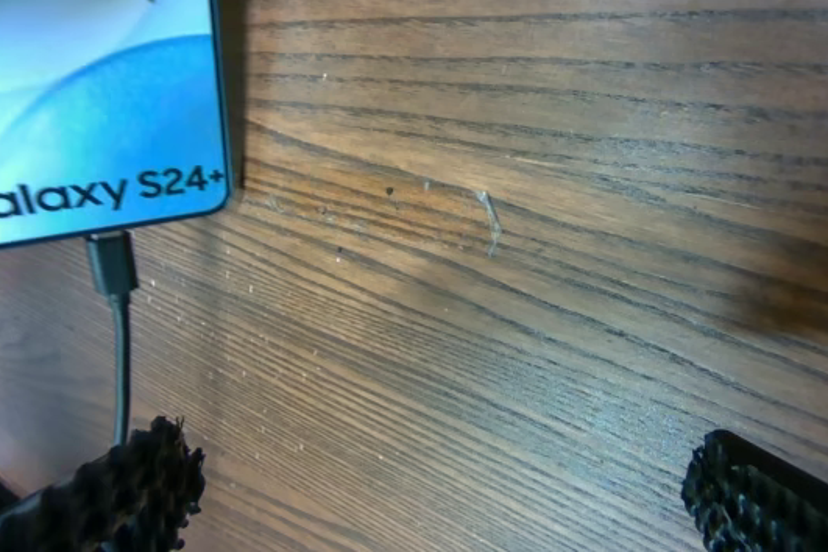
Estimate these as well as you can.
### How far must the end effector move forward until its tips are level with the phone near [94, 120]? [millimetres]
82

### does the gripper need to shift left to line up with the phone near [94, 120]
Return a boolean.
True

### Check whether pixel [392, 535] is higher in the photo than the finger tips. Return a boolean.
False

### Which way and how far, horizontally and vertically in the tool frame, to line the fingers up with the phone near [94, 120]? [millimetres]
109 left and 49 up

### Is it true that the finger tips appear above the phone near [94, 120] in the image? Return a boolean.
False

